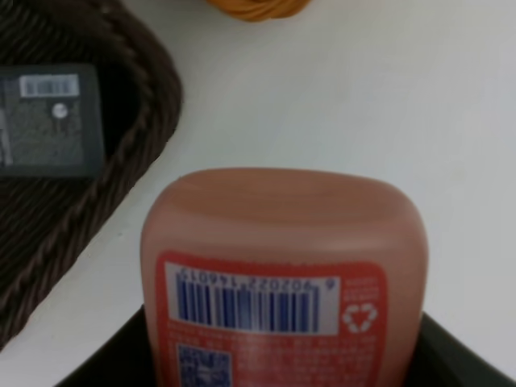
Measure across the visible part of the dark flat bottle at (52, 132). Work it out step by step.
Physical size ≈ 5.7 cm
Opposite edges: (52, 65), (52, 176)
Size in pixels = 176 − 65 = 111 px
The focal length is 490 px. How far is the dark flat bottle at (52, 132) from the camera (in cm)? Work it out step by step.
Distance = focal length × physical size ÷ size in pixels = 490 × 5.7 ÷ 111 = 25.2 cm
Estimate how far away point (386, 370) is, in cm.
9.5
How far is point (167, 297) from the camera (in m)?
0.09
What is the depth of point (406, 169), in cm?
29.2
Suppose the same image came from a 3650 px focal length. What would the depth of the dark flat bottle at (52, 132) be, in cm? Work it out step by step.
Distance = focal length × physical size ÷ size in pixels = 3650 × 5.7 ÷ 111 = 187.4 cm
